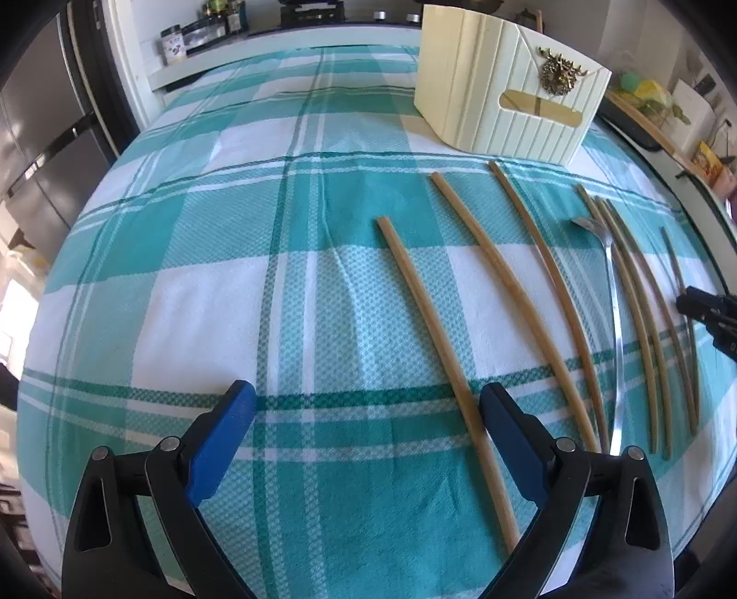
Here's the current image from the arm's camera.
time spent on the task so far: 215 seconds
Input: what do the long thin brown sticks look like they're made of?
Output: wood or bamboo
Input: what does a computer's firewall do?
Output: it filters network traffic to block connections that aren't allowed.
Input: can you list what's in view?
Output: there's a checked tablecloth, several brown sticks, a fork, a cream container with a metal ornament, and some kitchen stuff in the background.
Input: What's the range from the camera to the surface at x=535, y=321? Tell me briefly.
Output: It's 12.8 centimetres away.
Input: Checking: how far is the surface at x=332, y=106 from my camera right now? Tell me briefly.
Output: It's 24.3 centimetres away.
Input: closest to cam between the surface at x=162, y=216 and the surface at x=322, y=459? Tell me briefly.
Output: The nearer one is the surface at x=322, y=459.
Input: Which is the far one, the surface at x=572, y=193 or the teal checked cloth @ x=231, y=300? Tell me briefly.
Output: the surface at x=572, y=193
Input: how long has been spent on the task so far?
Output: 215 seconds
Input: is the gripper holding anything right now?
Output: it doesn't seem to be holding anything, though one finger is right by a brown stick.
